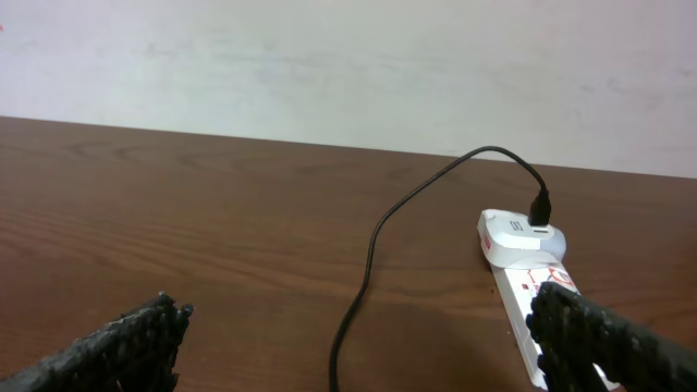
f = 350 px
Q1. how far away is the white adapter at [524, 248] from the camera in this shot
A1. 0.314 m

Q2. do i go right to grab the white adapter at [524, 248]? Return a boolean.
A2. true

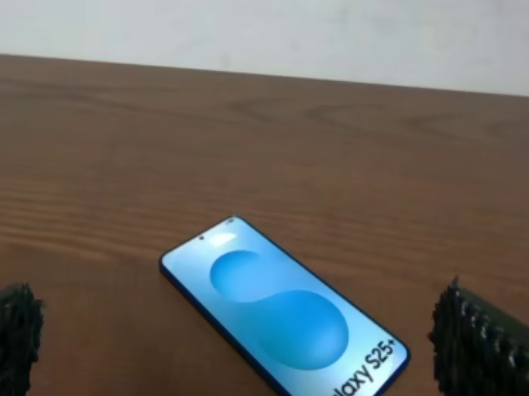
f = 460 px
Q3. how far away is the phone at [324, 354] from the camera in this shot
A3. 0.261 m

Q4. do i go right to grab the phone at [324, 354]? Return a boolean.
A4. true

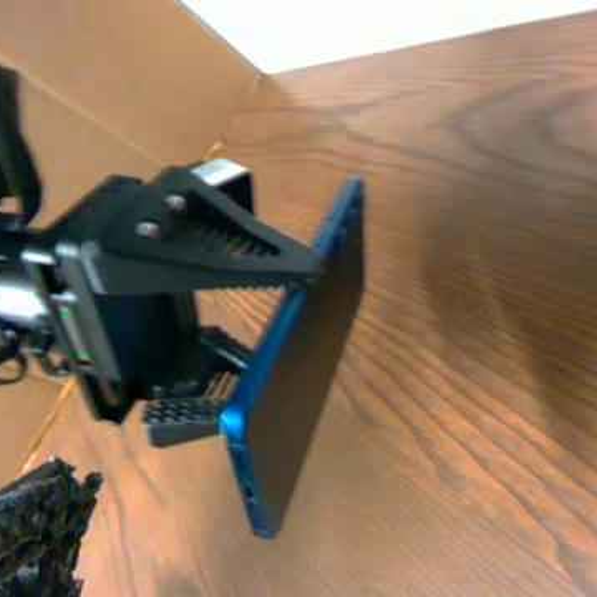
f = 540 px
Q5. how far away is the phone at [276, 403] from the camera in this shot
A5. 0.177 m

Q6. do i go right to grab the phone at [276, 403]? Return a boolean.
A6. false

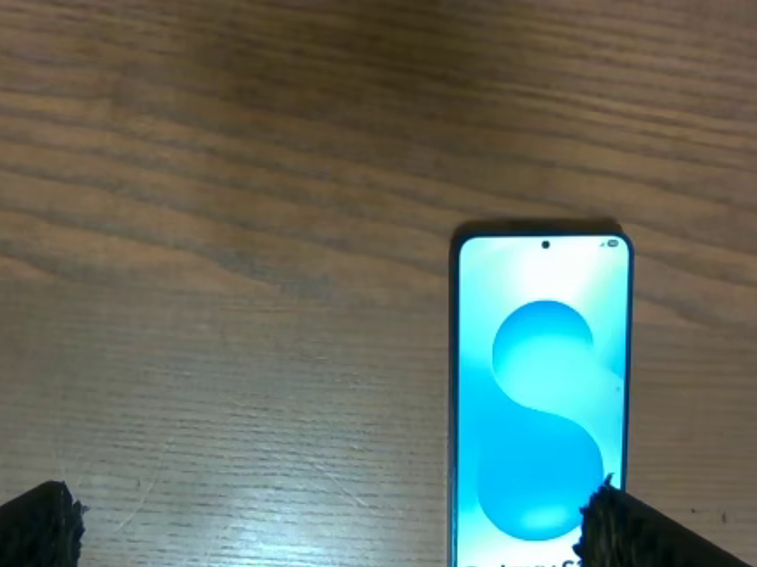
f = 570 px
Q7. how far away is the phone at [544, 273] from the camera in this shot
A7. 0.229 m

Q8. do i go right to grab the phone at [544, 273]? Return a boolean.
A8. true

